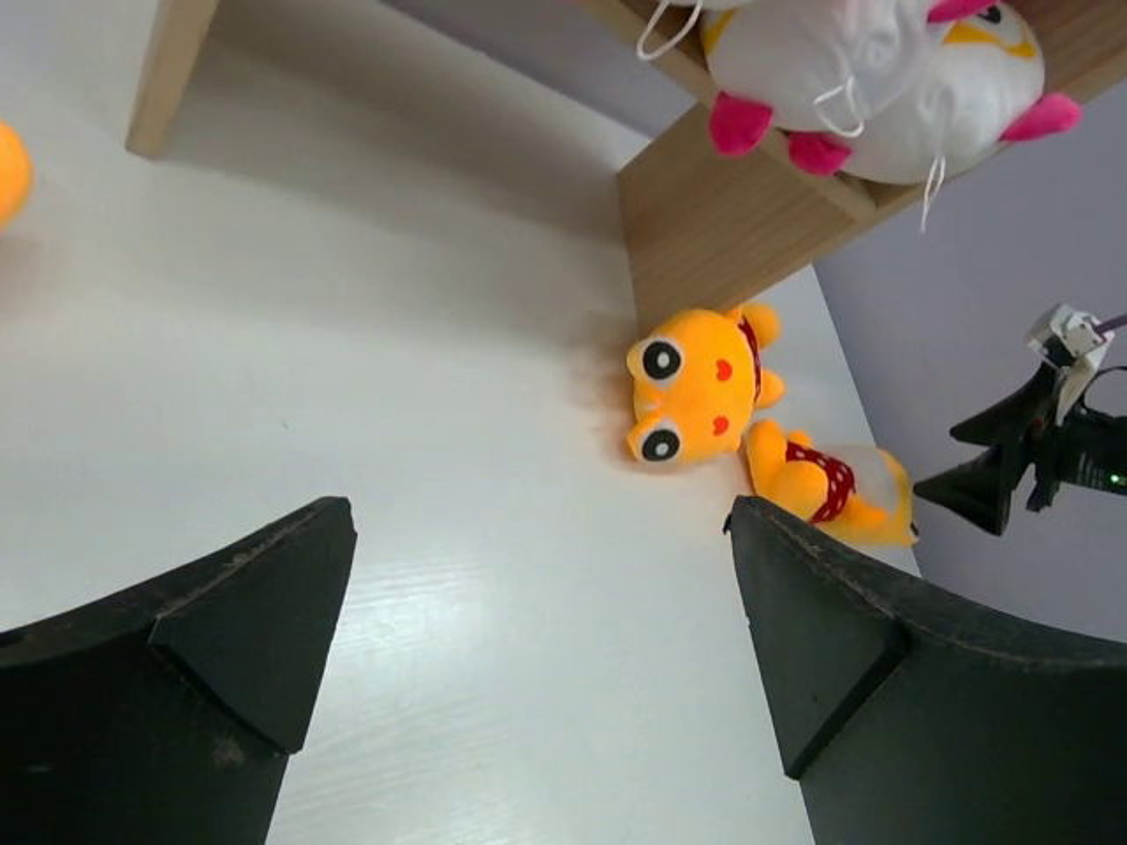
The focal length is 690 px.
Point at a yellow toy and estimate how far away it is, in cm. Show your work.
Location: (701, 379)
Endpoints: (696, 309), (710, 457)
Apparent size = √((710 - 696)² + (457 - 309)²) = 149 px
Actual size ≈ 11.0 cm
Depth = focal length · actual size / apparent size = 690 · 11.0 / 149 = 50.9 cm
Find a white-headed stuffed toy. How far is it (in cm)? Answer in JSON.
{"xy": [979, 97], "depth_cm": 34.2}
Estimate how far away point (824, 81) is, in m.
0.295
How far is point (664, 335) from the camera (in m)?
0.500
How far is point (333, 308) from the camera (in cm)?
40.1
